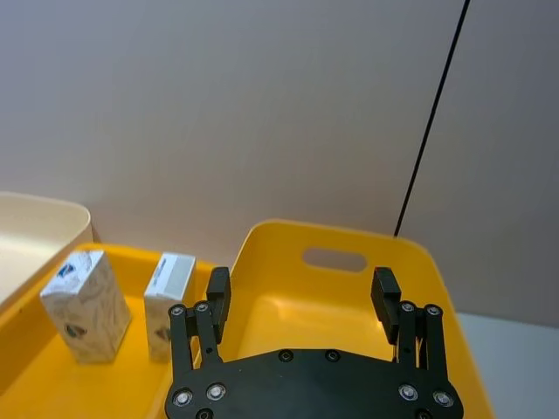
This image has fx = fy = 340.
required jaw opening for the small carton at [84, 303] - 70 millimetres
